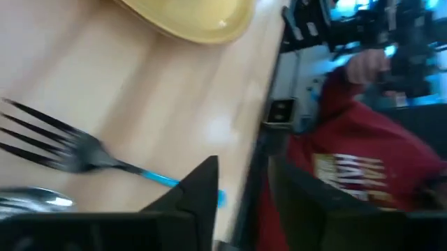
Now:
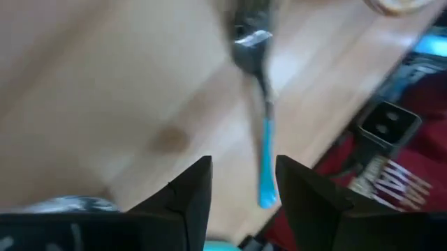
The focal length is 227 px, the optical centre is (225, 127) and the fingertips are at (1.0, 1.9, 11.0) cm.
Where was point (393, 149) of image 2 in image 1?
[293, 127]
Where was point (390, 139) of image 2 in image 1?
[286, 121]
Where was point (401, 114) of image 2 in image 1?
[285, 102]
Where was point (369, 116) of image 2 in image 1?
[269, 113]
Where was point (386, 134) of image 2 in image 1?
[283, 118]
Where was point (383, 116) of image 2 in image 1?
[277, 109]
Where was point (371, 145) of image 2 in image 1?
[279, 131]
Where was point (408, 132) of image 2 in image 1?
[292, 111]
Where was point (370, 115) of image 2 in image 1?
[270, 111]
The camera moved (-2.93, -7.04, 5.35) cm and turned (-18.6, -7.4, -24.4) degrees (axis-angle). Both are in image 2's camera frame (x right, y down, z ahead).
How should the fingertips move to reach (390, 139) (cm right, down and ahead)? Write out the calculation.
In image 1: (286, 121)
Lens distortion: small
Without the rotation = (286, 121) rotated by (18.6, 7.4, 24.4) degrees = (335, 80)
Shift in y = 80 - 139 = -59 px
Pixels from centre = 80 - 127 = -47 px
Depth = (focal length * move down - pixels from centre * move ahead) / shift = (227 * (-7.04) - (-47) * 5.35) / (-59) = (-1598.08 - (-251.45)) / (-59) = -1346.63 / (-59) = 22.8 cm
Right of the camera ~ 16.7 cm
Down from the camera ~ 1.2 cm
Offset = (right, down, depth) - fingertips = (16.7, 1.2, 22.8) - (1.0, 1.9, 11.0) = (15.7, -0.7, 11.8) cm
If I closed now, would that point be between the fingertips? no
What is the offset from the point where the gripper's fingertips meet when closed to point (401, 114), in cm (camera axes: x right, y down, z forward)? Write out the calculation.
In image 1: (285, 102)
Lens distortion: small
Without the rotation = (285, 102) rotated by (18.6, 7.4, 24.4) degrees = (345, 60)
Shift in x = 345 - 401 = -56 px
Pixels from centre = 345 - 225 = 120 px
Depth = (focal length * move right - pixels from centre * move ahead) / shift = (227 * (-2.93) - 120 * 5.35) / (-56) = (-665.11 - 642) / (-56) = -1307.11 / (-56) = 23.3 cm
Right of the camera ~ 18.3 cm
Down from the camera ~ -1.4 cm
Offset = (right, down, depth) - fingertips = (18.3, -1.4, 23.3) - (1.0, 1.9, 11.0) = (17.3, -3.3, 12.3) cm
If I closed now, would that point be between the fingertips? no
